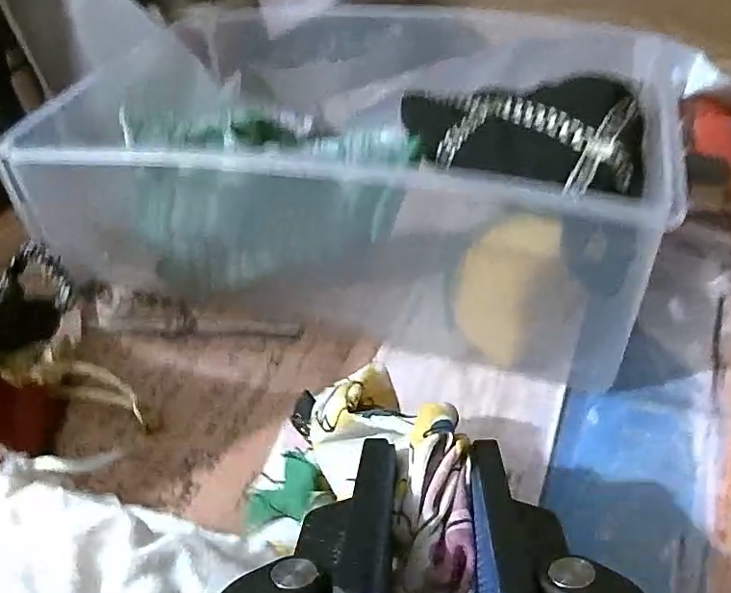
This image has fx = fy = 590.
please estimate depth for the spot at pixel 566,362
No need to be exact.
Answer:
Maybe 18 cm.
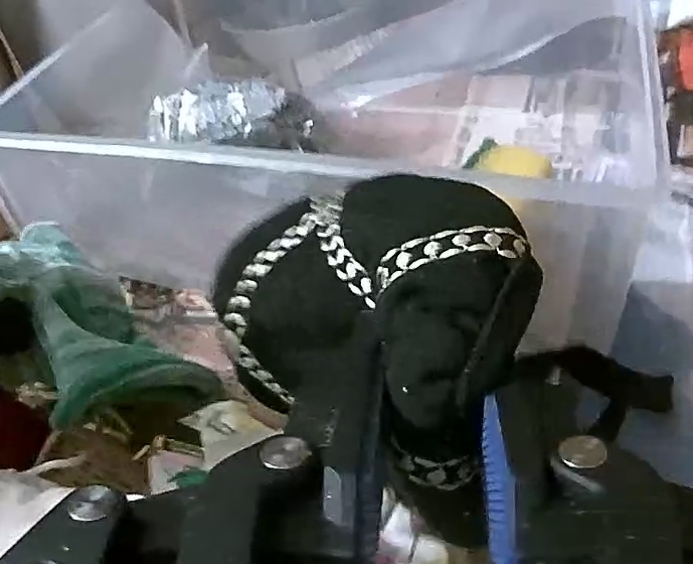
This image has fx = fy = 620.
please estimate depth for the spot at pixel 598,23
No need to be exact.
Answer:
Maybe 26 cm.
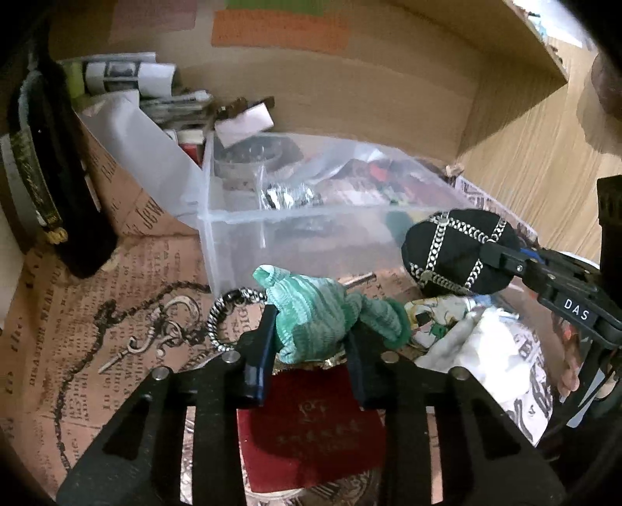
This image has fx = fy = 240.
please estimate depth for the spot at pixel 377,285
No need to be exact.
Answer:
Maybe 20 cm.
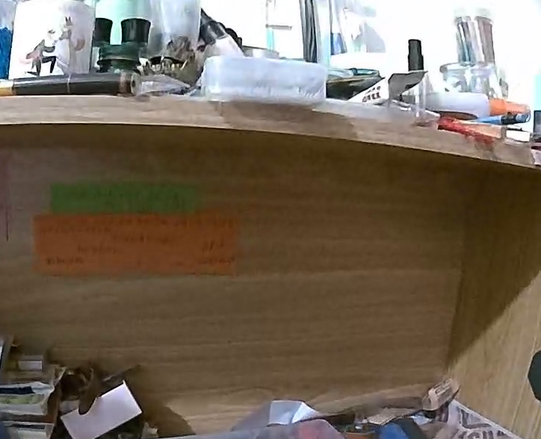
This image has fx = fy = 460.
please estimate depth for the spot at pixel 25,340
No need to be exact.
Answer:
Maybe 41 cm.
